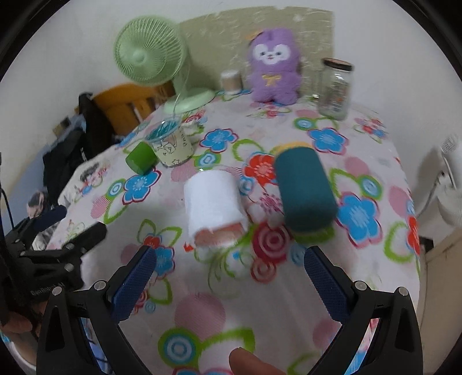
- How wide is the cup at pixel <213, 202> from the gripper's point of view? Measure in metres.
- 0.061 m
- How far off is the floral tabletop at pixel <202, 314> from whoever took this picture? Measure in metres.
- 0.162 m
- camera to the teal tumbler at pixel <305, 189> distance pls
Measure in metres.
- 0.177 m
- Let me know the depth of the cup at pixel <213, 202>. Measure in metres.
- 0.174 m
